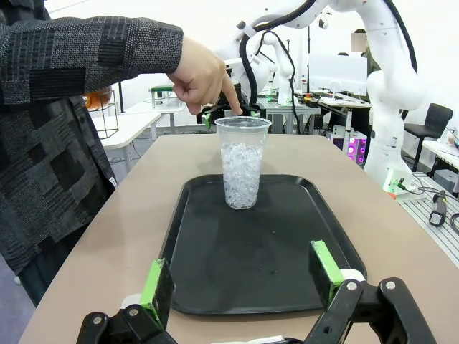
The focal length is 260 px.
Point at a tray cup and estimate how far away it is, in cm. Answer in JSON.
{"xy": [242, 134], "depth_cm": 38.5}
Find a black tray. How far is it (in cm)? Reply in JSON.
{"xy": [239, 261], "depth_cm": 33.6}
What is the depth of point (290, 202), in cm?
47.2
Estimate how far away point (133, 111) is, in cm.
227.8
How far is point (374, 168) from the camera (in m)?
0.765
